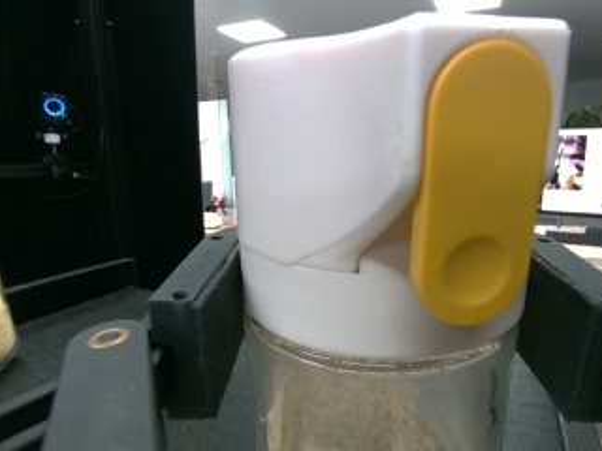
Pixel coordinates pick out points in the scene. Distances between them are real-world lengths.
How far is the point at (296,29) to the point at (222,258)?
~419 centimeters
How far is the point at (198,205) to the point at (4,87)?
~61 centimeters
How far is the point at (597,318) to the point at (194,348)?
~7 centimeters
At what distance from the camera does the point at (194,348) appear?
~7 centimeters
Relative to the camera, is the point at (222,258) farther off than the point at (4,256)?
no
